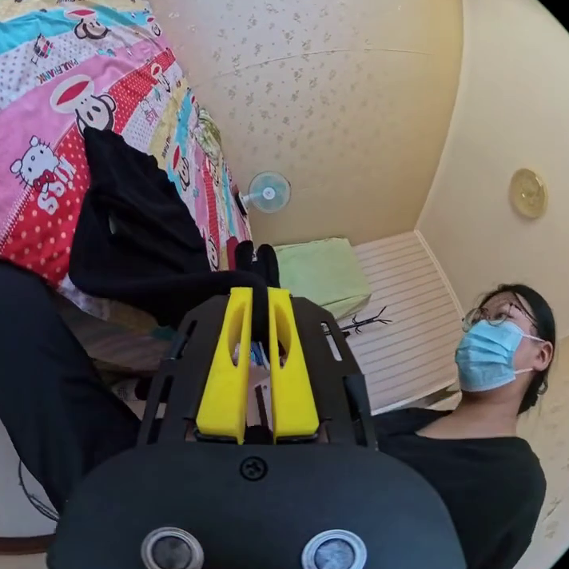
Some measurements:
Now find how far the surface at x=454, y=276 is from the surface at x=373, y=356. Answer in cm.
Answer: 151 centimetres
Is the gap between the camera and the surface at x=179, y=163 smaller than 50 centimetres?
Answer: Nope
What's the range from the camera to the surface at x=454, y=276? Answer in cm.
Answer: 250 centimetres
